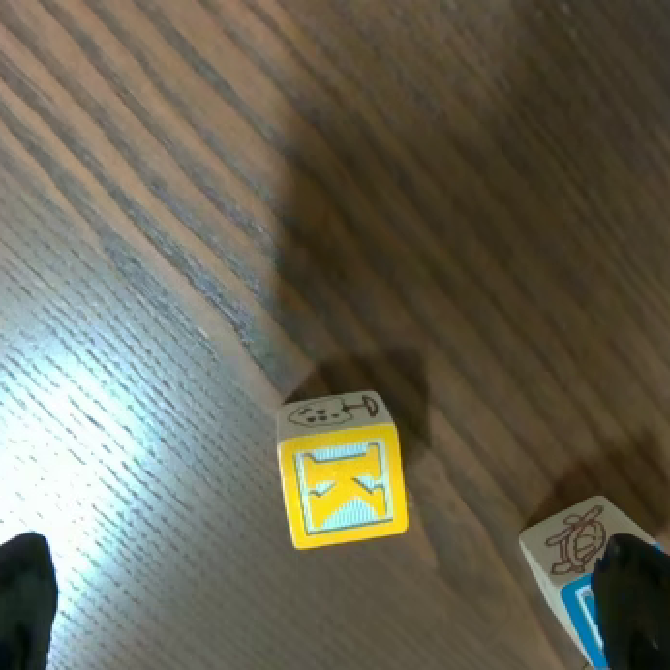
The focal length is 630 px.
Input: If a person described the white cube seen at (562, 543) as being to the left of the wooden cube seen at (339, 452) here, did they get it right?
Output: no
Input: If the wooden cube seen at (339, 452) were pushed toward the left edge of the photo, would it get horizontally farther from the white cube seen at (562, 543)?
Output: yes
